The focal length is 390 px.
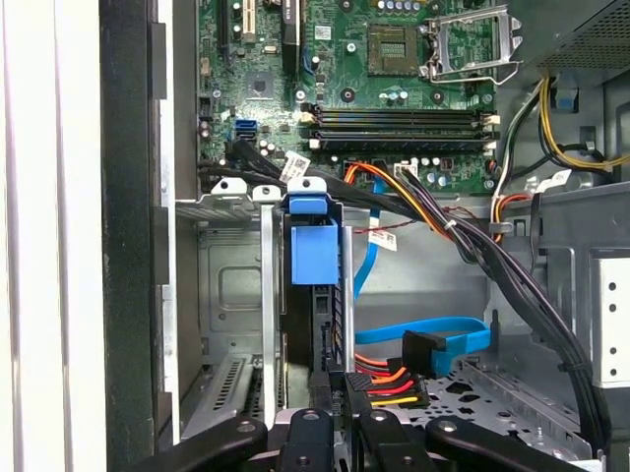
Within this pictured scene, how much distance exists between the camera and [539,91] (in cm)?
31.7

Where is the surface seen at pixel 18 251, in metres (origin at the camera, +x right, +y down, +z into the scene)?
(-0.244, 0.008, 0.319)

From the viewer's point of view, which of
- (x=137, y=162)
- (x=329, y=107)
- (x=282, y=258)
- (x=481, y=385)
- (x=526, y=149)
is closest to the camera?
(x=137, y=162)

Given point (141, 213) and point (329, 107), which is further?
point (329, 107)

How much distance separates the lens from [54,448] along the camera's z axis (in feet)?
1.049

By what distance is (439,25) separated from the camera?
320 mm

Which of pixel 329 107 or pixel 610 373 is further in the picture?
pixel 329 107

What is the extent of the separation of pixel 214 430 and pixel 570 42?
1.043ft

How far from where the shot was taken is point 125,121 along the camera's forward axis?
0.153 meters

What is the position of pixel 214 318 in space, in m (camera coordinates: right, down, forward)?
(-0.082, 0.063, 0.322)

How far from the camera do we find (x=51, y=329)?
320 millimetres

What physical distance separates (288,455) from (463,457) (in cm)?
4.3

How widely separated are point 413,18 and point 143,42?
9.90 inches

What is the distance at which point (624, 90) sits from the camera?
1.077 feet

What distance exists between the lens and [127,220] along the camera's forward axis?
153 millimetres

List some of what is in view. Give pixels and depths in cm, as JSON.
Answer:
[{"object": "grey drive cage", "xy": [228, 285], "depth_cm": 32.4}, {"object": "motherboard", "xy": [394, 98], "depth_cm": 31.4}, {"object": "disk", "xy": [315, 254], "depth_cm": 17.5}]

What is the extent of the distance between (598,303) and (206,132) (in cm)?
27.2

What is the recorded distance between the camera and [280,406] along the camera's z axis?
181 millimetres
